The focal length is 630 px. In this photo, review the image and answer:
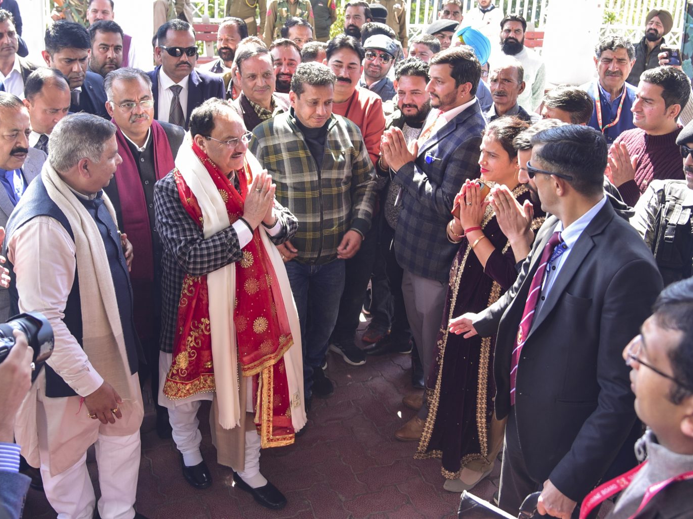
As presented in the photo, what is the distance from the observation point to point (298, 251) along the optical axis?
4.04 metres

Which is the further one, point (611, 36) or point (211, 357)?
point (611, 36)

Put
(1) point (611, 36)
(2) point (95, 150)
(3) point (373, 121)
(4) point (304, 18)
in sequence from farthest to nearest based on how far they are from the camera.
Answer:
(4) point (304, 18)
(1) point (611, 36)
(3) point (373, 121)
(2) point (95, 150)

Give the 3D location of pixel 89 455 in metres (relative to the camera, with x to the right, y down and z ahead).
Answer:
(-1.54, 1.18, 3.82)

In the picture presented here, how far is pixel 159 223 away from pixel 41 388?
0.94 m

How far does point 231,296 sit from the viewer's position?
3.23 metres

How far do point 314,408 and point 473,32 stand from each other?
13.6ft

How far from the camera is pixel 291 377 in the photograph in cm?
345

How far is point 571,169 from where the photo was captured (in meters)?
2.25

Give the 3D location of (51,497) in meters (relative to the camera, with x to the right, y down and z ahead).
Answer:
(-1.37, 1.11, 2.96)

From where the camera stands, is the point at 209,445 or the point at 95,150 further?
the point at 209,445

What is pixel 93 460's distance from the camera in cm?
378

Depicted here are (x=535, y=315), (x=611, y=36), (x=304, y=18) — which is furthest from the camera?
(x=304, y=18)

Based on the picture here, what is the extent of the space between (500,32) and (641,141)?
414 cm

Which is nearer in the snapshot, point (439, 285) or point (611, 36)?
point (439, 285)

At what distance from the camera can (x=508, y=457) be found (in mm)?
2742

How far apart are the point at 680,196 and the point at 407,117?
2.15 meters

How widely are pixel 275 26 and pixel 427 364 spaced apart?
712 centimetres

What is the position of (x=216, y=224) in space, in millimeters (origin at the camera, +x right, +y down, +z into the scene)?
(-646, -174, 3160)

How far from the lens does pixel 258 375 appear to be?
3.36 metres

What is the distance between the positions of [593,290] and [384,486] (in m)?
1.96

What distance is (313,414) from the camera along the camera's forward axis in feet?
14.0

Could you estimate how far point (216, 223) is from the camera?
3.16m
